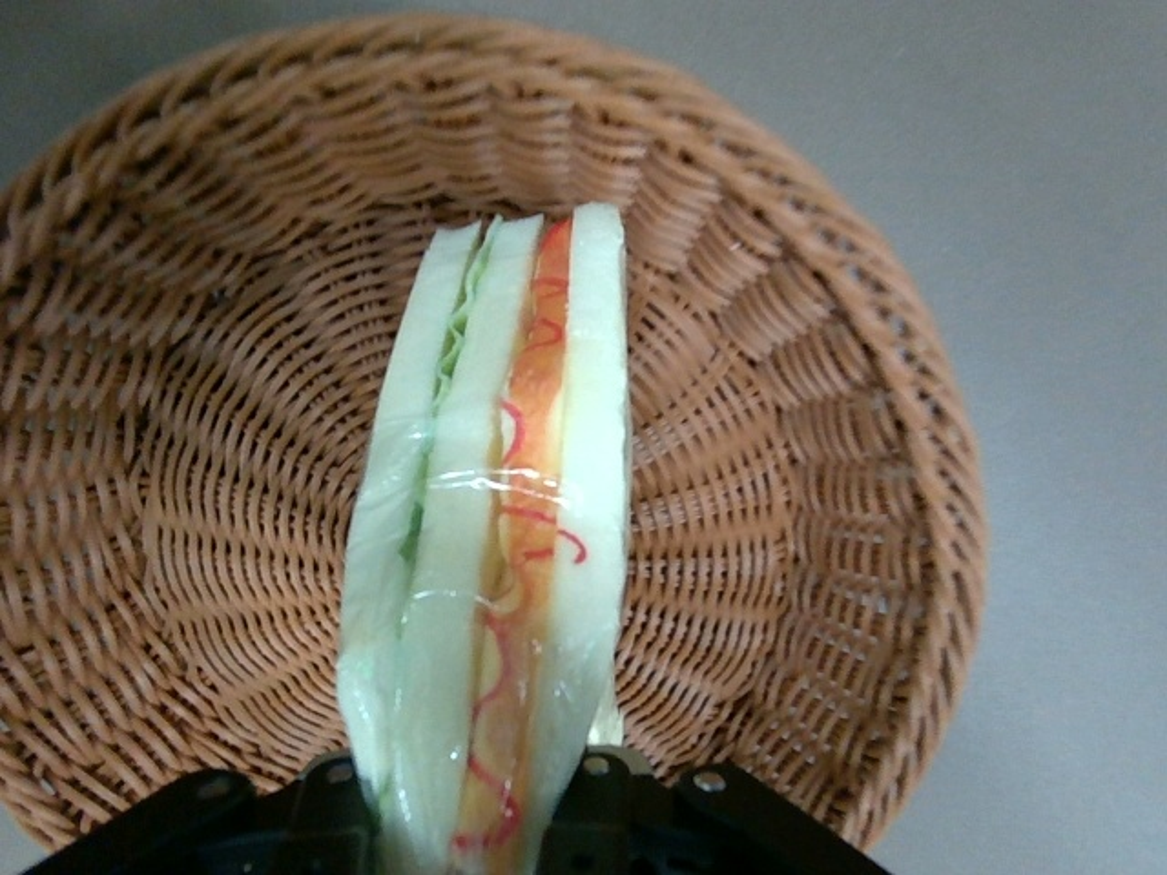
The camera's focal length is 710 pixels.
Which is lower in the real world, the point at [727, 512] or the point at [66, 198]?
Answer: point at [727, 512]
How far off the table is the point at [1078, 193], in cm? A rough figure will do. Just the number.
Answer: 0
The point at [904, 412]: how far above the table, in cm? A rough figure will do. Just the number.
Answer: 6
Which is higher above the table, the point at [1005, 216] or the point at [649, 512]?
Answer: point at [649, 512]
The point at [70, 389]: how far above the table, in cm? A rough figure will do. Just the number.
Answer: 3
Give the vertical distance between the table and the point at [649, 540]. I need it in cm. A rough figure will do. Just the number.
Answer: 2
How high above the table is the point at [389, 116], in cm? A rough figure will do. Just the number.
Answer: 5
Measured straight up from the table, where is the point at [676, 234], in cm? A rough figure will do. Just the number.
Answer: 3
